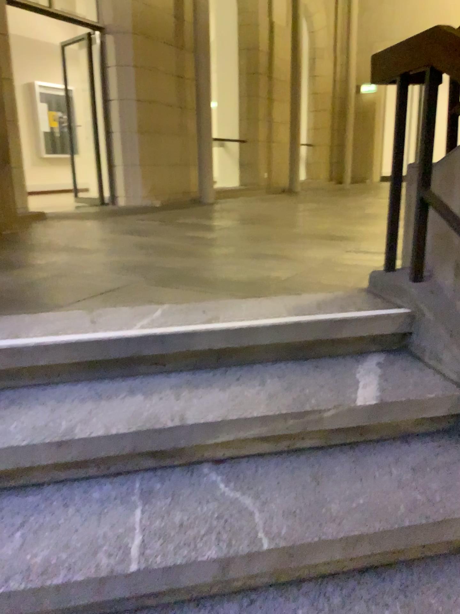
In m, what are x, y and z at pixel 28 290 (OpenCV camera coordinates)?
(-0.86, -0.04, 2.20)

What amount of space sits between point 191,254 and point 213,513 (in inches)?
74.2

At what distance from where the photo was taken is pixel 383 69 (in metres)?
1.95

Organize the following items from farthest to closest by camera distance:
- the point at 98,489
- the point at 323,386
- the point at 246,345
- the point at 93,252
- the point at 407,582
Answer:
the point at 93,252, the point at 246,345, the point at 323,386, the point at 98,489, the point at 407,582

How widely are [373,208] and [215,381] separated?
3650 millimetres

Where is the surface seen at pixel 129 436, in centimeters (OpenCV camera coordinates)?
(-26, 36, 135)

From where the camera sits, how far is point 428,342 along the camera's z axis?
5.70 ft

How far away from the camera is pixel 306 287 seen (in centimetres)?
215

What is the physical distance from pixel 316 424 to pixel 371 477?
20 centimetres

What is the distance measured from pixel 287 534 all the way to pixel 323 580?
0.59 feet

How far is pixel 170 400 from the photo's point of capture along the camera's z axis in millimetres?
1520

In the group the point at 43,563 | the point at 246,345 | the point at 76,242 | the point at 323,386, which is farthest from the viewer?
the point at 76,242

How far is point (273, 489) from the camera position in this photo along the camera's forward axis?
53.1 inches

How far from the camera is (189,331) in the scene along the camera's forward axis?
1.68 m

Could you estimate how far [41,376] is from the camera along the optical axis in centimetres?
162

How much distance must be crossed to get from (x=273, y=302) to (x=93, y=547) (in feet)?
3.51

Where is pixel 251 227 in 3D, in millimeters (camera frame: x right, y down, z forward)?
(176, -565, 4012)

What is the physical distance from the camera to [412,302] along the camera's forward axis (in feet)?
6.04

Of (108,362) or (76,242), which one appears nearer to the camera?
(108,362)

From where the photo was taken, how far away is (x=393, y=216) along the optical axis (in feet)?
7.34

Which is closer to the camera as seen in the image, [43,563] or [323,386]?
[43,563]

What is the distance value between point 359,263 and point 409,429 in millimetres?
1209

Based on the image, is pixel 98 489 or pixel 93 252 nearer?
pixel 98 489
